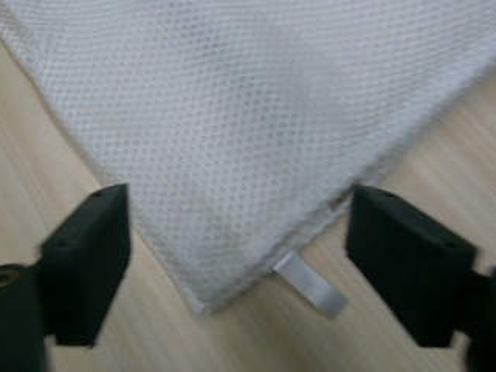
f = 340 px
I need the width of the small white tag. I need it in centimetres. 1.2 cm.
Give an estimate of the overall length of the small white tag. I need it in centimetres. 3.1 cm.
